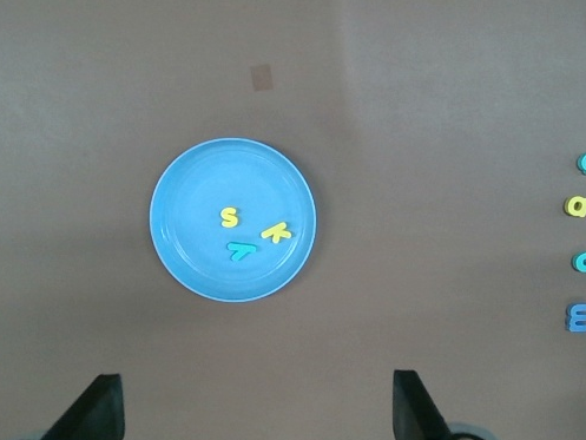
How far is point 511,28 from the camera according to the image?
1.747 feet

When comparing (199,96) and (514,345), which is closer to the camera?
(199,96)

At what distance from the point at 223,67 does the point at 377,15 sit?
0.192 meters

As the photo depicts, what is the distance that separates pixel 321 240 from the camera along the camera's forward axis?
0.572m

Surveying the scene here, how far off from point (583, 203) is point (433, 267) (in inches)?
7.80

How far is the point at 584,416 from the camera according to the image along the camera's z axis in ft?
2.009

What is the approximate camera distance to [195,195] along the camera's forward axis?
0.554 m

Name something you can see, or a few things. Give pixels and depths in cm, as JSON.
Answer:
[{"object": "blue plate", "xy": [186, 238], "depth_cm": 56.3}]

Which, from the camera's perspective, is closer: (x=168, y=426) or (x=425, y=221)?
(x=425, y=221)

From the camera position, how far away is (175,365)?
59.7 cm

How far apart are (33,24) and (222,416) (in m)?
0.543

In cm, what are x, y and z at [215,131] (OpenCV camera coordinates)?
(-9.4, -10.7, 54.9)

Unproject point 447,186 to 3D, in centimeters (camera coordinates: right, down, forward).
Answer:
(19.0, -4.1, 56.2)

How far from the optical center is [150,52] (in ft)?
1.751

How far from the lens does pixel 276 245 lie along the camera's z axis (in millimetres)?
565

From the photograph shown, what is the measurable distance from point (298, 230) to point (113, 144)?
9.79 inches

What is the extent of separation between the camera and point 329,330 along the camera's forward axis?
0.591 m

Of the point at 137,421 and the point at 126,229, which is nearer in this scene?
the point at 126,229
